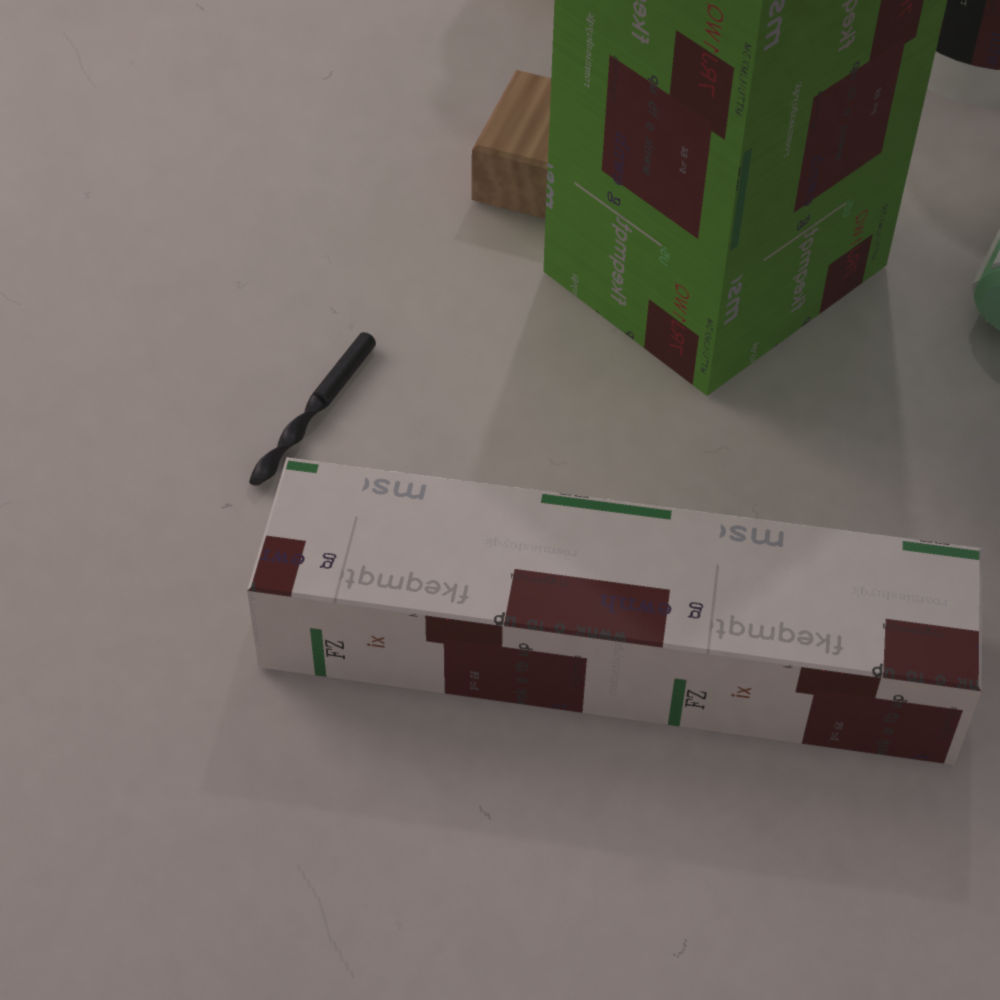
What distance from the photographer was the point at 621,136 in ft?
1.692

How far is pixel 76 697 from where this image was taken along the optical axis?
1.599ft

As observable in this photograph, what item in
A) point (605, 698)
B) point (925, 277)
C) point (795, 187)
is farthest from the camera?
point (925, 277)

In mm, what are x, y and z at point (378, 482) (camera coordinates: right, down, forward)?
(-30, -4, 488)

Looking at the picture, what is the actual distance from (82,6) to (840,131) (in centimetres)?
27.9

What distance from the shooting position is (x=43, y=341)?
0.563 metres

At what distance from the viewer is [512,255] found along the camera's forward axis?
0.587 m

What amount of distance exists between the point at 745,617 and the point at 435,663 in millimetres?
76

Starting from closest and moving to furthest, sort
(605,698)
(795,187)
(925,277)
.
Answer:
(605,698) < (795,187) < (925,277)

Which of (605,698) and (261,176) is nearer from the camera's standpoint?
(605,698)

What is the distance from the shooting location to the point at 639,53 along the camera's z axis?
19.34 inches

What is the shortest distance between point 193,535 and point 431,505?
0.242ft

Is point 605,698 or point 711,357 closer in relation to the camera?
point 605,698

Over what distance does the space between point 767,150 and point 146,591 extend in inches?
7.60

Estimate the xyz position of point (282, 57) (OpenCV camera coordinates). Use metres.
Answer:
(-0.071, -0.144, 0.643)

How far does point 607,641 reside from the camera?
1.510 ft

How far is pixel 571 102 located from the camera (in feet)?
1.721

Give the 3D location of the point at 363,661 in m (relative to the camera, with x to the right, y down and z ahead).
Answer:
(-0.033, 0.040, 0.483)

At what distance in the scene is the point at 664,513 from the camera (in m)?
0.483

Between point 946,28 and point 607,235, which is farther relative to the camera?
point 946,28

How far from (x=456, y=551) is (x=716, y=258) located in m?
0.108

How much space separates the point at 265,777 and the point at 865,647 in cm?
14.6

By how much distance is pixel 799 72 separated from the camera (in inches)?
18.84
